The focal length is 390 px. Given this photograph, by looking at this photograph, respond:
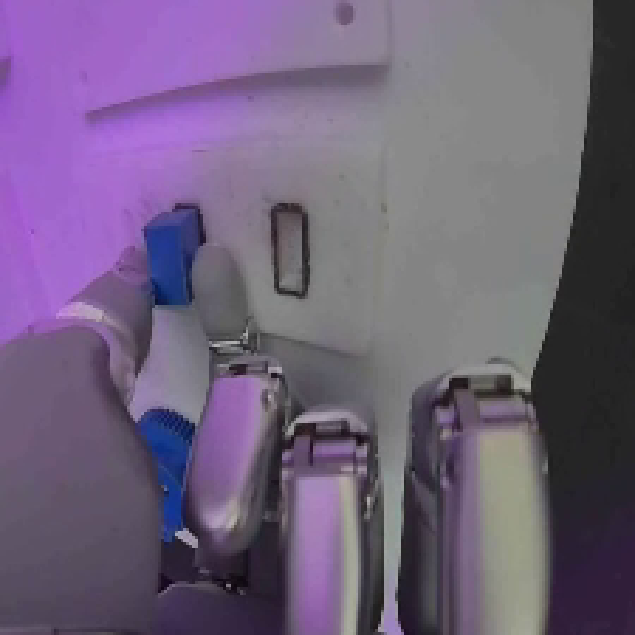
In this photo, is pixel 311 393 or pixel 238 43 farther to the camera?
pixel 311 393

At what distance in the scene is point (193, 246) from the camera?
122 mm

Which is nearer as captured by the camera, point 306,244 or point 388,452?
point 306,244

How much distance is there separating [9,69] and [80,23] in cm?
6.2

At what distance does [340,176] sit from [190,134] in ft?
0.17

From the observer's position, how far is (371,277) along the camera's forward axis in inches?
4.69

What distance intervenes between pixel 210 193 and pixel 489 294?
3.59 inches

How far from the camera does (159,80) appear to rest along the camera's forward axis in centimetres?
10.7

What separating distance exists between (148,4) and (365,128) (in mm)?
71

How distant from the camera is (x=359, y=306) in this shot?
12.3 cm

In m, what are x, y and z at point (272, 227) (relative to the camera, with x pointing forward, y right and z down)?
(0.119, -0.013, -0.023)

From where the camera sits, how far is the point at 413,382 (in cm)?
13.6

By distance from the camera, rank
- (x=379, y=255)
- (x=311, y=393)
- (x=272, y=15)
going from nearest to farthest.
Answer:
(x=272, y=15), (x=379, y=255), (x=311, y=393)

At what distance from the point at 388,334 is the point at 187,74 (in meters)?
0.09

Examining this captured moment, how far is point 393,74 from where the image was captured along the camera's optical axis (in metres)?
0.10

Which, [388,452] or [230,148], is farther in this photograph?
[388,452]

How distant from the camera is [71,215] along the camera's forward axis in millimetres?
150

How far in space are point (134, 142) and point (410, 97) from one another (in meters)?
0.10

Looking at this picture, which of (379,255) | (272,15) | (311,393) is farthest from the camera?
(311,393)

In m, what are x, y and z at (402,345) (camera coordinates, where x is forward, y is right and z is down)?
(0.131, 0.029, 0.007)

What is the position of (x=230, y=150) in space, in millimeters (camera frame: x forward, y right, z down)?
(114, -25, -42)

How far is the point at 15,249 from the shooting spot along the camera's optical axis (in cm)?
17.1

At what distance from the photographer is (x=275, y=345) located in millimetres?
146
